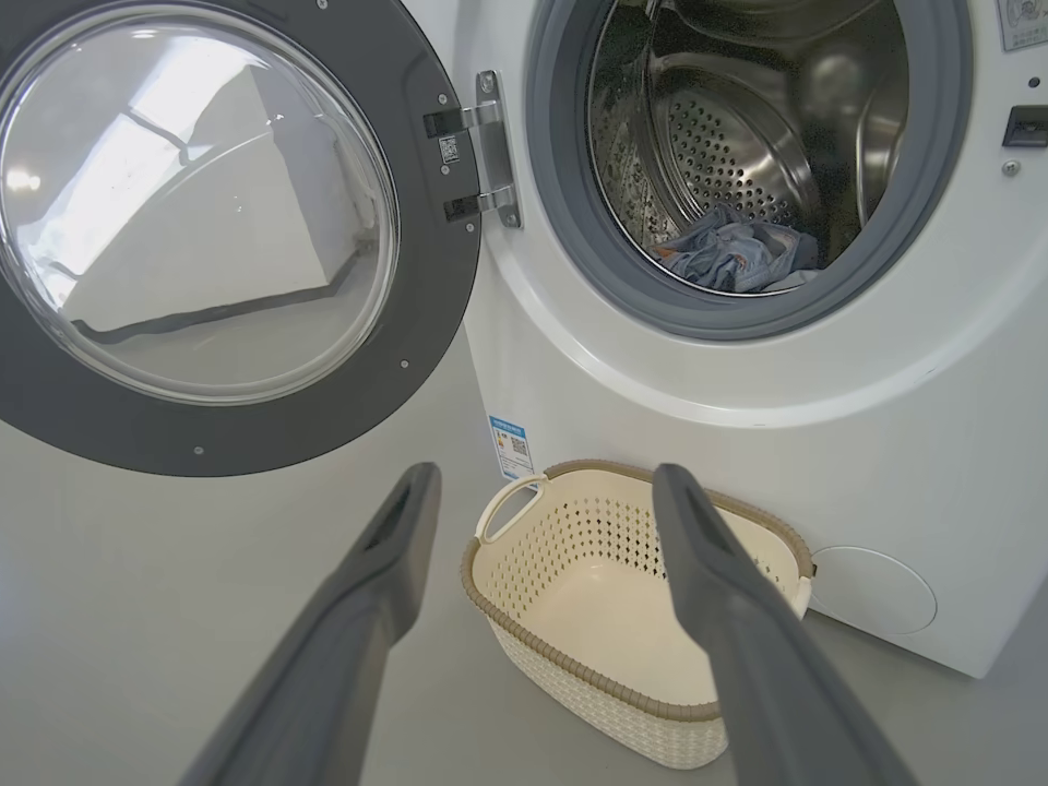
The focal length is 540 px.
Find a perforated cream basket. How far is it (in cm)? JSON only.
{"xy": [566, 571], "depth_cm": 60.6}
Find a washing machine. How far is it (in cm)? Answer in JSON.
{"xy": [381, 165], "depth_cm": 43.6}
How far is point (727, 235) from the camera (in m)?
0.555
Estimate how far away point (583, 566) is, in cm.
61.4
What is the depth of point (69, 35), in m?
0.325
